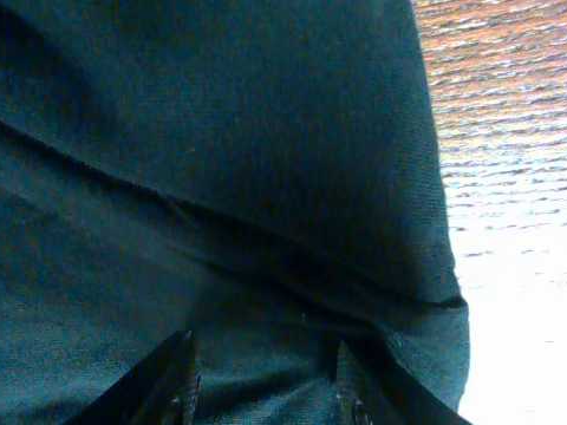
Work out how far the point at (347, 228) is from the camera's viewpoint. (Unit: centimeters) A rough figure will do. 9 centimeters
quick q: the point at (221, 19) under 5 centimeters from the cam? no
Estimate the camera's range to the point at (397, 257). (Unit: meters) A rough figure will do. 0.09 meters
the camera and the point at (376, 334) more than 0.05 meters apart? yes
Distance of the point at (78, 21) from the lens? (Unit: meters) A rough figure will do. 0.08 meters
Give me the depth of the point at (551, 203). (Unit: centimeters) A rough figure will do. 9 centimeters
